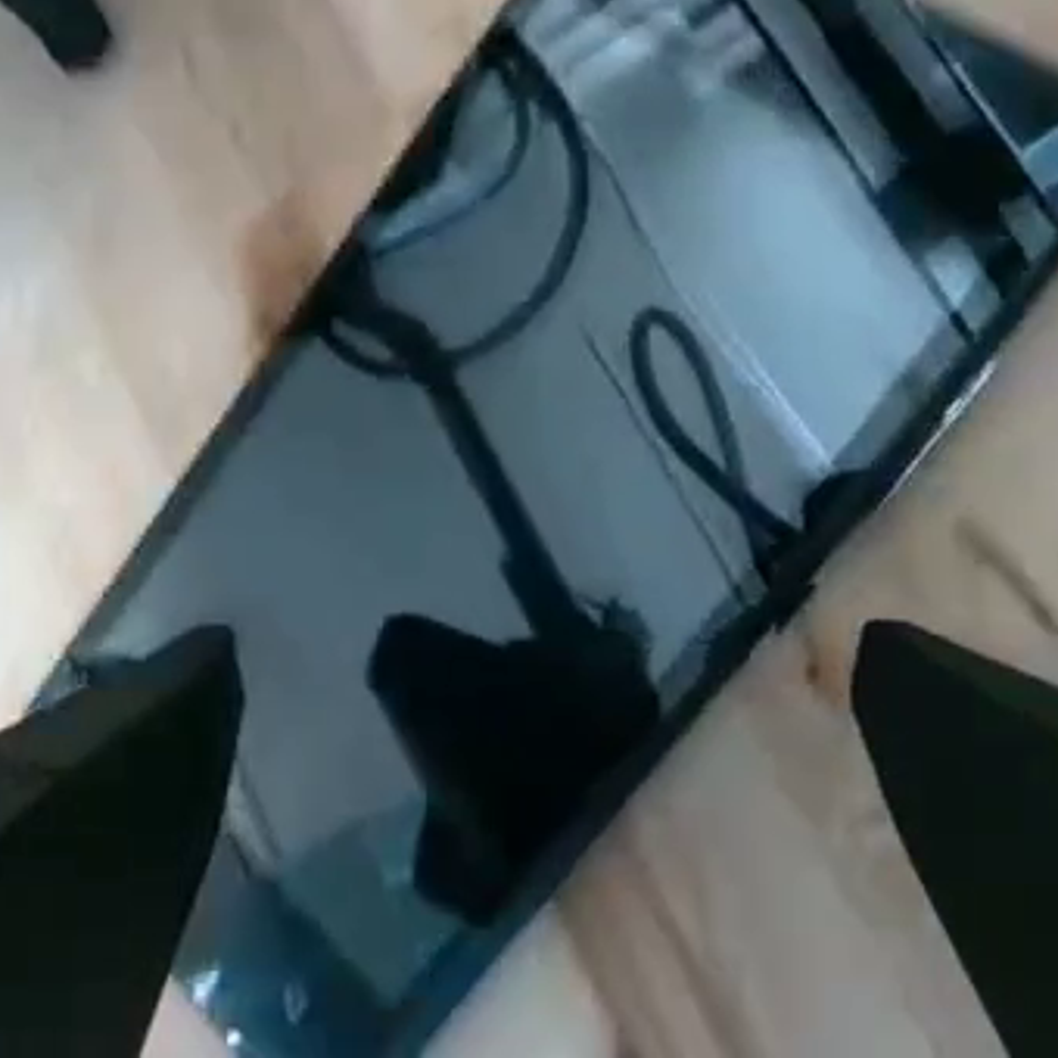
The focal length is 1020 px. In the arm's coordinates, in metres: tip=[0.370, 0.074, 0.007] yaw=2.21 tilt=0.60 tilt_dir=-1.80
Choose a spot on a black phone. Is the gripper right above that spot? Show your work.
Black phone: at (567, 471)
Where the gripper would land: (596, 666)
Gap right in the picture ≈ -0.003 m
Gap up in the picture ≈ 0.022 m
Picture right, in the arm's axes = (cos(yaw), sin(yaw)) = (cos(2.21), sin(2.21)) = (-0.597, 0.803)
Picture up, in the arm's axes = (-sin(yaw), cos(yaw)) = (-0.803, -0.597)
Move = gap right · picture right + gap up · picture up = -0.003 · (-0.597, 0.803) + 0.022 · (-0.803, -0.597) = (-0.016, -0.016) m
Goal = tip + move = (0.370, 0.074) + (-0.016, -0.016) = (0.354, 0.058) m
Length of the move = √((-0.016)² + (-0.016)²) = 0.023 m
Lined up (within 0.02 m)? 0.023 ≥ 0.02, so no
